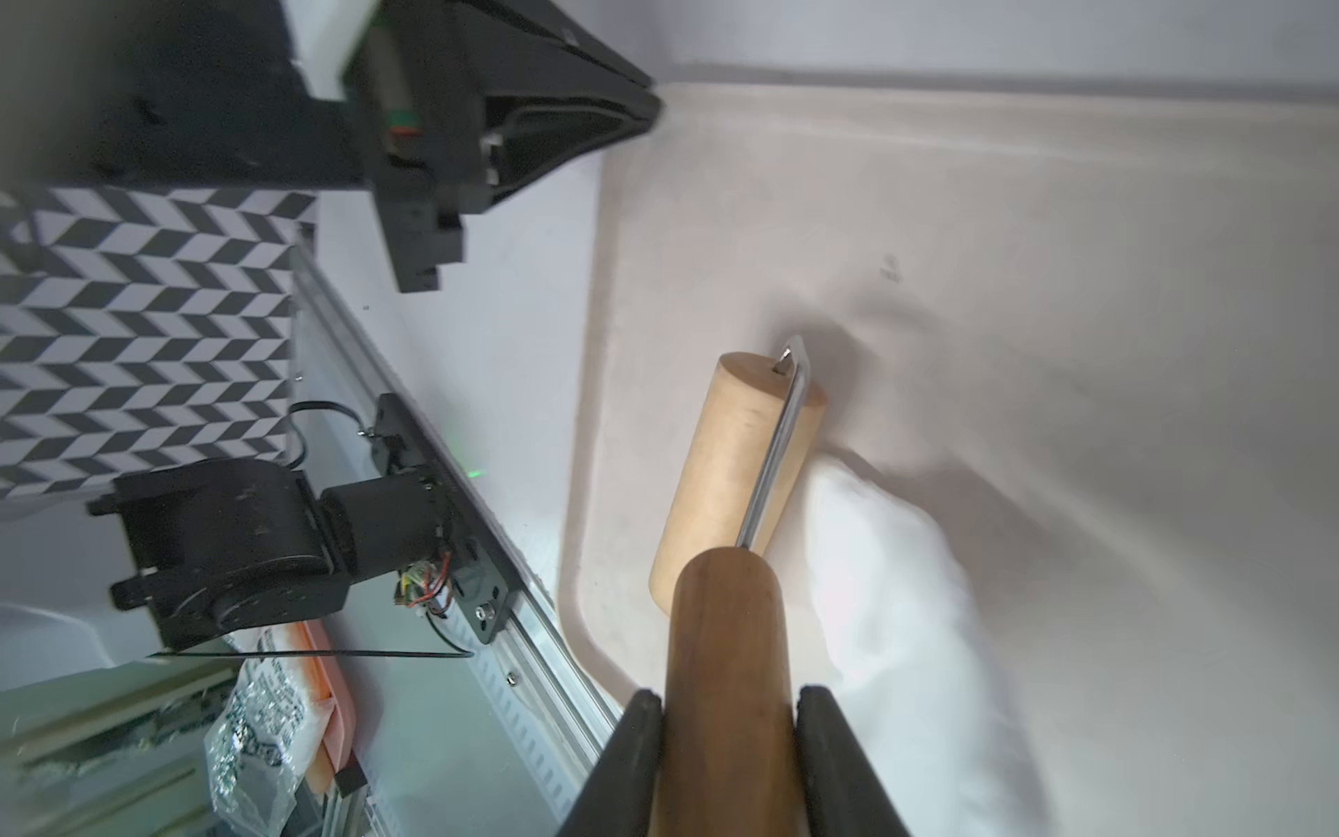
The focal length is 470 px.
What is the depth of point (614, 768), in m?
0.069
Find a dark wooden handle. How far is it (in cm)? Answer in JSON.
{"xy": [727, 789], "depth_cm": 6.8}
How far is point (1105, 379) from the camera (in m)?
0.128
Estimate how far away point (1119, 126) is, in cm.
11.9
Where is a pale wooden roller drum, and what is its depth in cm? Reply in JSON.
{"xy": [746, 393], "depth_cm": 14.9}
